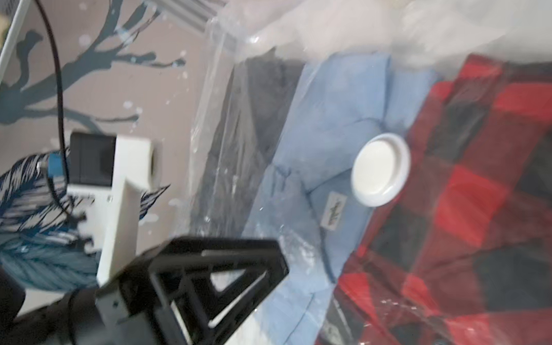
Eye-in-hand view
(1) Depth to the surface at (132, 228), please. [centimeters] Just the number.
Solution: 20.9
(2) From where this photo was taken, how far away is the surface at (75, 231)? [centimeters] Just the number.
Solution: 63.5
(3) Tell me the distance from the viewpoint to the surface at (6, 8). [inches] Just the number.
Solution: 21.3
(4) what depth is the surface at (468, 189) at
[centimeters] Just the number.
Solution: 20.3
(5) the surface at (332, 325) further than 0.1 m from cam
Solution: Yep.
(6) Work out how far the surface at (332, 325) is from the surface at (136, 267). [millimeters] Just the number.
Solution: 152
